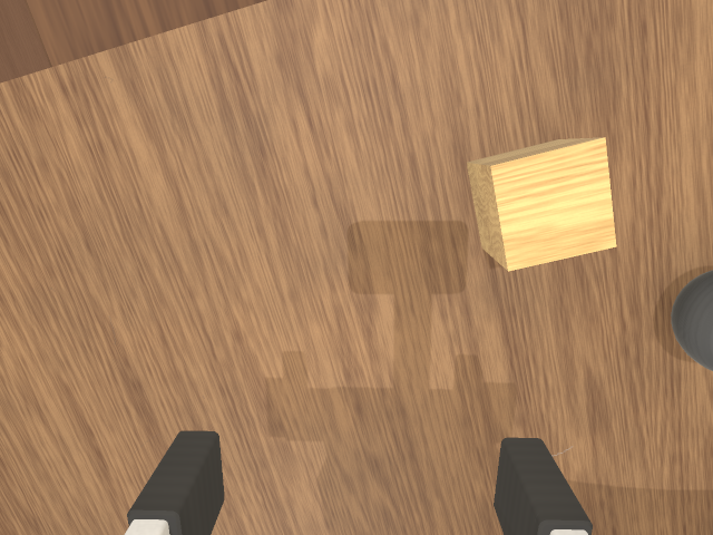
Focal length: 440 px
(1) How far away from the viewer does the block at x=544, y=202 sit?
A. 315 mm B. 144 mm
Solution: B.
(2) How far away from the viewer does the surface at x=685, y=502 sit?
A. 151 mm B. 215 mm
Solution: B.
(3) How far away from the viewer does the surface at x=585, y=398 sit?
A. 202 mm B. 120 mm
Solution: A.
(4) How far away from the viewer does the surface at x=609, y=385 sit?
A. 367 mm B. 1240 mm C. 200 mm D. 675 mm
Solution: C.
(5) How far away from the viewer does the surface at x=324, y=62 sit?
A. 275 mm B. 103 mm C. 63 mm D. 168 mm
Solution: D.
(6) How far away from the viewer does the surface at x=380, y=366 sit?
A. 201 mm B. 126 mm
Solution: A.
